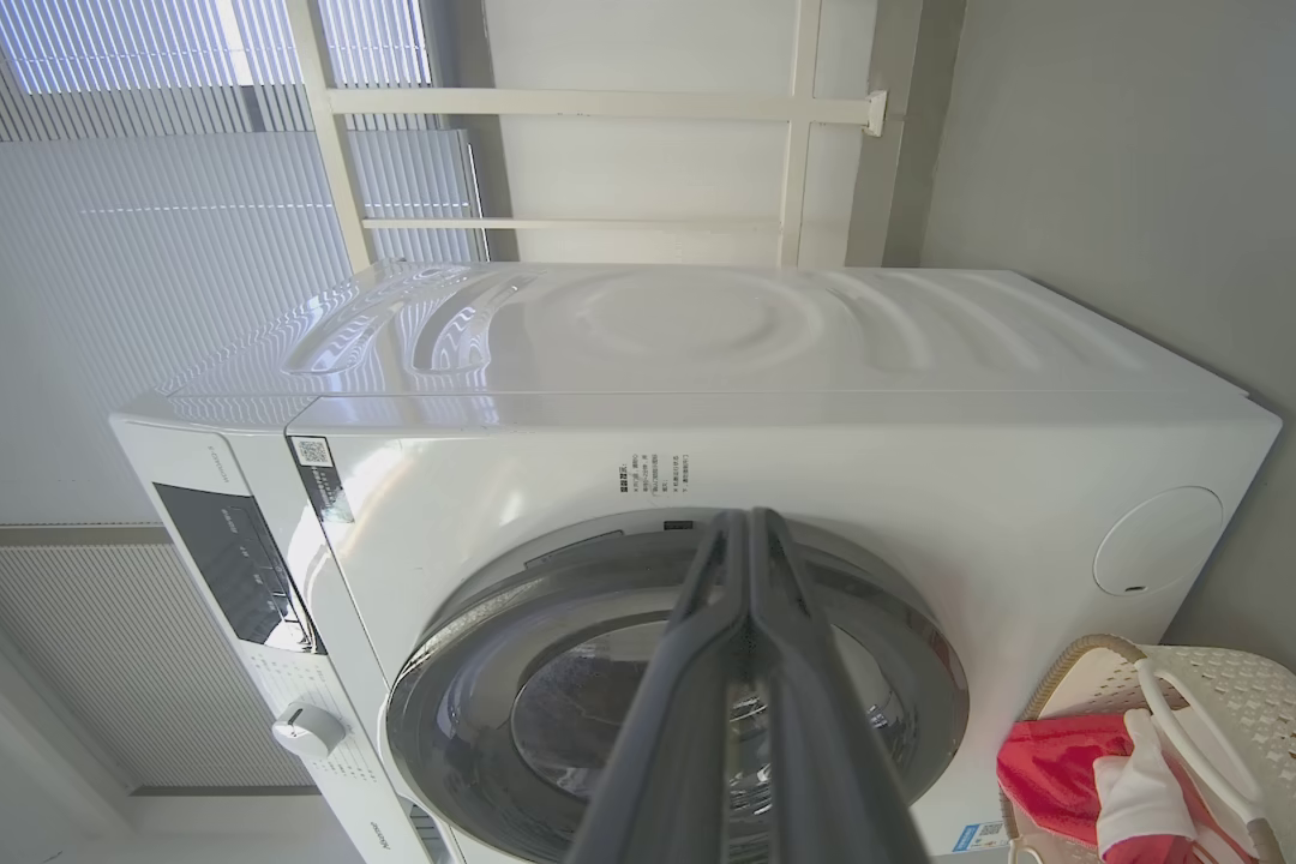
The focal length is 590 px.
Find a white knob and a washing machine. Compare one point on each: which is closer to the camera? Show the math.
White knob: at (305, 730), depth ≈ 47.1 cm
Washing machine: at (444, 469), depth ≈ 36.0 cm
Compare the depths: 36.0 < 47.1
Closer: washing machine
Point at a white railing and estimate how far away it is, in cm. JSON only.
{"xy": [796, 109], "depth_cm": 92.5}
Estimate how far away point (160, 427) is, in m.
0.356
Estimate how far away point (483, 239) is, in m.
1.021
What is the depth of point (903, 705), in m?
0.449
